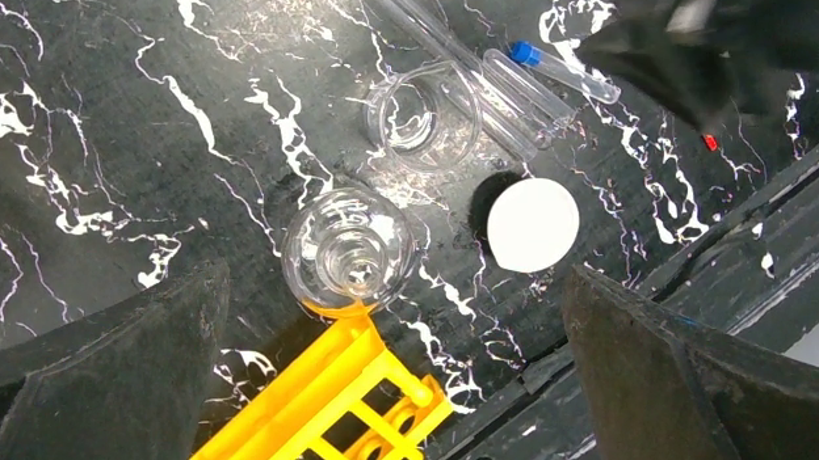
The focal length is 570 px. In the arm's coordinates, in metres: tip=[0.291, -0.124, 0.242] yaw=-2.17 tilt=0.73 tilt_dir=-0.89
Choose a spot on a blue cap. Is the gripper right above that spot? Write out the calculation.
Blue cap: pixel (525, 55)
Going straight down, the gripper lands at: (310, 171)
Error right in the image ≈ 0.141 m
Error up in the image ≈ 0.074 m
Image right, in the arm's axes = (cos(yaw), sin(yaw)) = (cos(-2.17), sin(-2.17)) = (-0.564, -0.826)
Image up, in the arm's axes = (-sin(yaw), cos(yaw)) = (0.826, -0.564)
Move = error right × image right + error up × image up = 0.141 × (-0.564, -0.826) + 0.074 × (0.826, -0.564) = (-0.018, -0.158) m
New position = tip + move = (0.291, -0.124) + (-0.018, -0.158) = (0.273, -0.282) m
Distance to move = √((-0.018)² + (-0.158)²) = 0.159 m
Lined up (within 0.02 m)? 0.159 ≥ 0.02, so no
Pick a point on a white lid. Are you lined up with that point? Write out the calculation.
White lid: pixel (533, 214)
Going straight down, the gripper lands at: (310, 171)
Error right in the image ≈ 0.146 m
Error up in the image ≈ -0.030 m
Image right, in the arm's axes = (cos(yaw), sin(yaw)) = (cos(-2.17), sin(-2.17)) = (-0.564, -0.826)
Image up, in the arm's axes = (-sin(yaw), cos(yaw)) = (0.826, -0.564)
Move = error right × image right + error up × image up = 0.146 × (-0.564, -0.826) + (-0.030) × (0.826, -0.564) = (-0.107, -0.104) m
New position = tip + move = (0.291, -0.124) + (-0.107, -0.104) = (0.184, -0.228) m
Distance to move = √((-0.107)² + (-0.104)²) = 0.149 m
Lined up (within 0.02 m)? 0.149 ≥ 0.02, so no
